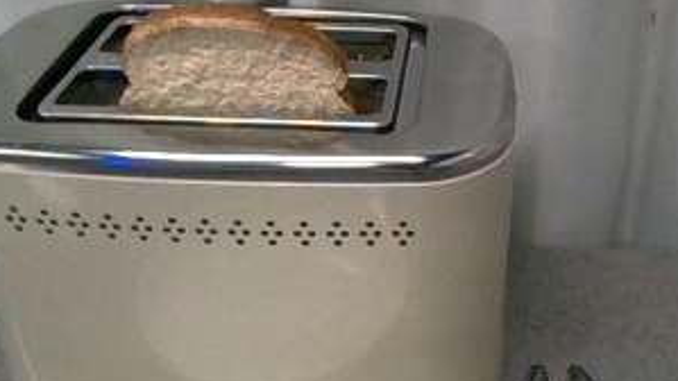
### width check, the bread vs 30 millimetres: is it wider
yes

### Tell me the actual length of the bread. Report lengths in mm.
94

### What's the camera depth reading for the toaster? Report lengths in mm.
386

